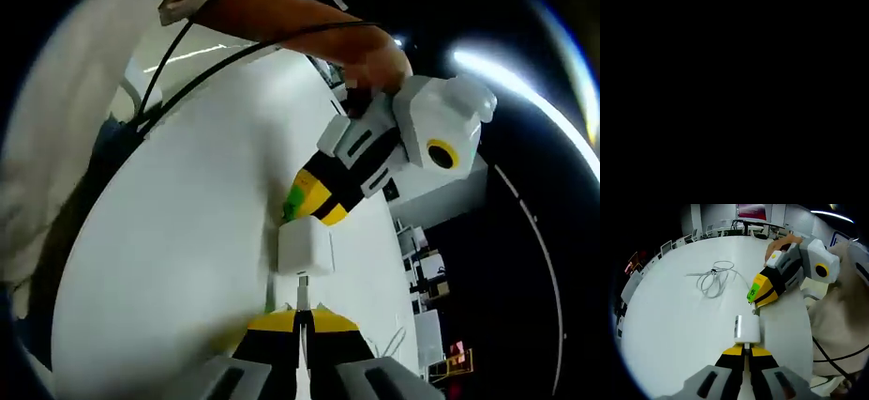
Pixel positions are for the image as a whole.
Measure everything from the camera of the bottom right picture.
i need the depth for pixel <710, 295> 7.3 inches
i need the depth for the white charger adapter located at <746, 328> 4.1 inches
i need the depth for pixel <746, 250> 12.7 inches
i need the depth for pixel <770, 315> 6.1 inches
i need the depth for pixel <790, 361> 4.2 inches
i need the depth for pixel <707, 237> 100.9 inches
